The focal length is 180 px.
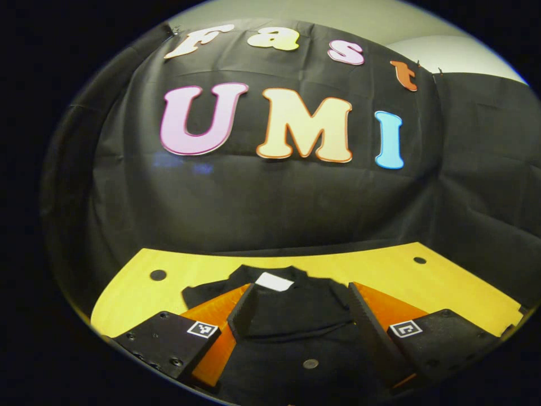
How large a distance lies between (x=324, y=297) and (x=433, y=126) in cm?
110.5

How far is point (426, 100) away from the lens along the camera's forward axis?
0.560 metres

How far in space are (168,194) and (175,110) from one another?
0.331m

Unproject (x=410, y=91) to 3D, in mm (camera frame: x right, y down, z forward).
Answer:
(724, -727, 563)

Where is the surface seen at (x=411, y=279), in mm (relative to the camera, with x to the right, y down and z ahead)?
(371, 245, 330)

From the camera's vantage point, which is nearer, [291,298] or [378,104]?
[291,298]

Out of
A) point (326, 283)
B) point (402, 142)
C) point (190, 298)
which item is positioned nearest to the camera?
point (190, 298)

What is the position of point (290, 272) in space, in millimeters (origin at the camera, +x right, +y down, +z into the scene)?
(45, 202, 422)

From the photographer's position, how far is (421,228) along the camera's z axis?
0.694 metres

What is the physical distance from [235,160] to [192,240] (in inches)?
13.22

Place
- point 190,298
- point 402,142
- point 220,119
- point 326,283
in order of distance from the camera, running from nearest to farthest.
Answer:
point 190,298
point 326,283
point 220,119
point 402,142

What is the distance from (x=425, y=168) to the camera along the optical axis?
63.8 centimetres

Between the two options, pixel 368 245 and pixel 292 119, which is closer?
pixel 292 119

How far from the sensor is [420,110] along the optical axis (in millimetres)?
584

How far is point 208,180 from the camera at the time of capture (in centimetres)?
54.1

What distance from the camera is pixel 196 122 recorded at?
499 millimetres

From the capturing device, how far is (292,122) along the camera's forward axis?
0.534 m

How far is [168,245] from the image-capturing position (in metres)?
0.568

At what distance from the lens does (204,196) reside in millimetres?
549

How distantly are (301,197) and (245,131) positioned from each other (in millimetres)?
310

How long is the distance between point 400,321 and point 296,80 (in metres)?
0.732

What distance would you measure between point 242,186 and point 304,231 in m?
0.276

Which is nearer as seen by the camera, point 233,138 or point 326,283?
point 326,283
